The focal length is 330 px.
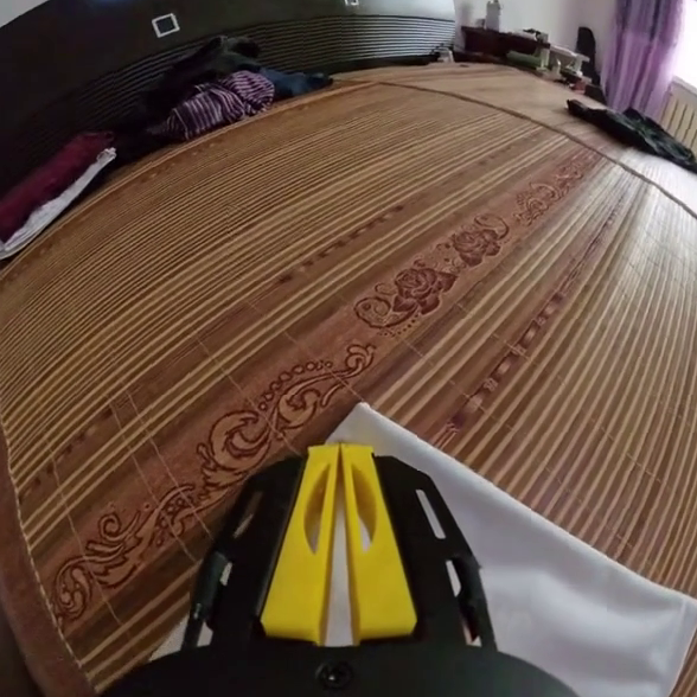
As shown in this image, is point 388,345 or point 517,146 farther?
point 517,146

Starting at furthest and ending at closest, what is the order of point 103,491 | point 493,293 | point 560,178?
point 560,178
point 493,293
point 103,491

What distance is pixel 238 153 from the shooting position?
781 mm

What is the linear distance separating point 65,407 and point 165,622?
325 millimetres

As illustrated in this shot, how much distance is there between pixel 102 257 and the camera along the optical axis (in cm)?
57.1

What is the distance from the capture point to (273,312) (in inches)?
16.67

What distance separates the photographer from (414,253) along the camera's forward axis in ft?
1.558

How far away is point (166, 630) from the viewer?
200mm

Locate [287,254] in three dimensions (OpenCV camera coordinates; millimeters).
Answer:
(-90, -143, 497)

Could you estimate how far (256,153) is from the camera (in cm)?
76.7

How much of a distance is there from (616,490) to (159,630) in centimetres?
47.4

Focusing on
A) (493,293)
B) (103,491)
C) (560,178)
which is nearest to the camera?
(103,491)

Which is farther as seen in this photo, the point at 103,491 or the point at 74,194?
the point at 74,194

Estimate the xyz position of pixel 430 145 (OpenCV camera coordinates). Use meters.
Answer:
(0.193, -0.489, 0.724)

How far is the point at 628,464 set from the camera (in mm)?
275

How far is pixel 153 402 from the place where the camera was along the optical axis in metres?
0.353

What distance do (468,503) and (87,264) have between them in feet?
2.561

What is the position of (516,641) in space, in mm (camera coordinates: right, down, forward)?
(143, 231, 184)

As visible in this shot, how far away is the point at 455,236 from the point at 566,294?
184mm

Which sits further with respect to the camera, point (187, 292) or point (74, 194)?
point (74, 194)

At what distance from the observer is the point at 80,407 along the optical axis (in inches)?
14.13

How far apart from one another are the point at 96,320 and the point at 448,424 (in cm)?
54.3

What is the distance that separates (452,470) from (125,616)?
35.0 cm
